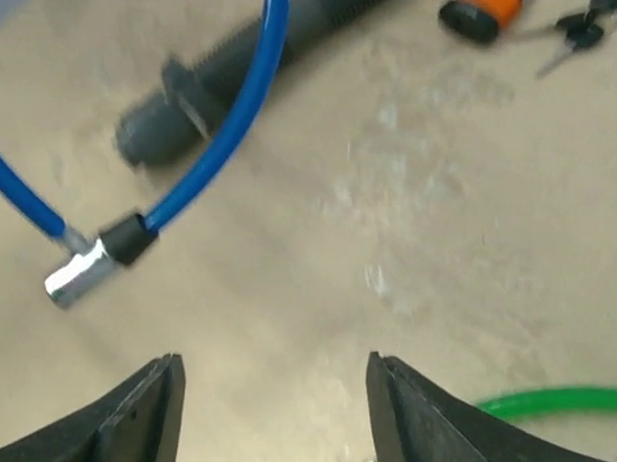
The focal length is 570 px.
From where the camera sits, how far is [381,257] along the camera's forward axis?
15.08 inches

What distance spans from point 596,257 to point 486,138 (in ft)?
0.36

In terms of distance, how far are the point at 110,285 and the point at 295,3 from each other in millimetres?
272

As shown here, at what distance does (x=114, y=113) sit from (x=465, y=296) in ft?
1.24

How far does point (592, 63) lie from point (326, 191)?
202mm

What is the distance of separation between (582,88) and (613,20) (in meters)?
0.06

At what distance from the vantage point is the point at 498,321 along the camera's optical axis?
0.34 metres

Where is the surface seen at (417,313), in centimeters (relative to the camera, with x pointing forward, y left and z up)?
(35.8, -6.8, -5.2)

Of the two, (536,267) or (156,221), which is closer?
(156,221)

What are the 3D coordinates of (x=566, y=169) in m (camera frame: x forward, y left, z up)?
(0.369, -0.164, 0.039)

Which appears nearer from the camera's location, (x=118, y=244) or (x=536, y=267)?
(x=118, y=244)

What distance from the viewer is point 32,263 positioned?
0.49 m

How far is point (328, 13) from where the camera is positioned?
18.18 inches

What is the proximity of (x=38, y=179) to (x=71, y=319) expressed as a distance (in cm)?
16.8

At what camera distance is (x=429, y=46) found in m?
0.45

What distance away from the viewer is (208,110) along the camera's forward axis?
44.4cm

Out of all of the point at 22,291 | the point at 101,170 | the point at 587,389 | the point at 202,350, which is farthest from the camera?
the point at 101,170

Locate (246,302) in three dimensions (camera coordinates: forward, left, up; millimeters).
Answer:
(402, 44, -51)

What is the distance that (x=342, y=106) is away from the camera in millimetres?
454

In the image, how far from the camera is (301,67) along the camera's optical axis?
489 millimetres

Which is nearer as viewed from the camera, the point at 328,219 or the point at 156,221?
the point at 156,221

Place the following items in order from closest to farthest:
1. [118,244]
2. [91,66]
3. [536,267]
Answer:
[118,244], [536,267], [91,66]

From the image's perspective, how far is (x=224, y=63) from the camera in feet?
1.48
